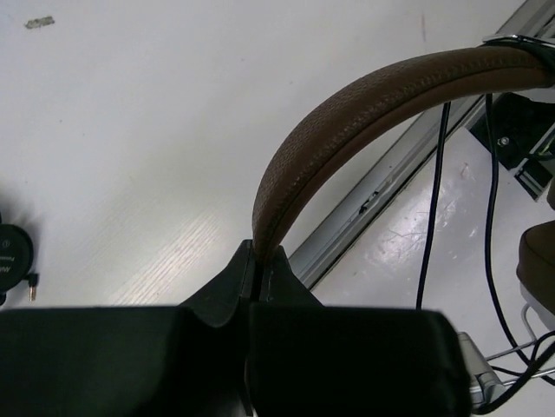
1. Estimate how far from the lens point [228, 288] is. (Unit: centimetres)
Roughly 9.2 centimetres from the viewpoint.
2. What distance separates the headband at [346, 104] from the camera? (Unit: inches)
Its depth is about 4.2 inches.
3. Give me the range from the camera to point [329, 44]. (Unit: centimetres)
I'd say 40.5 centimetres.
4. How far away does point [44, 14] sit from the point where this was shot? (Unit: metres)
Point [44, 14] sits about 0.379 metres away.
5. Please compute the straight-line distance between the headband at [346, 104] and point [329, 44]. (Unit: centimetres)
About 34.4 centimetres apart.
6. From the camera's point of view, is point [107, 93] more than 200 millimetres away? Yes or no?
yes
